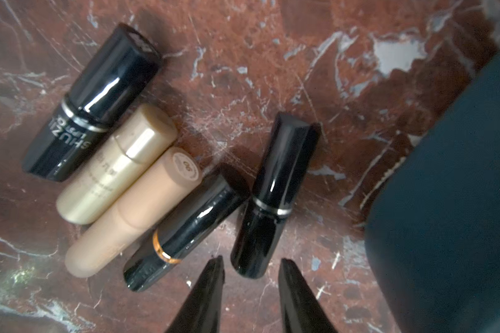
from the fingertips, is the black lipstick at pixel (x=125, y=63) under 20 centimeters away yes
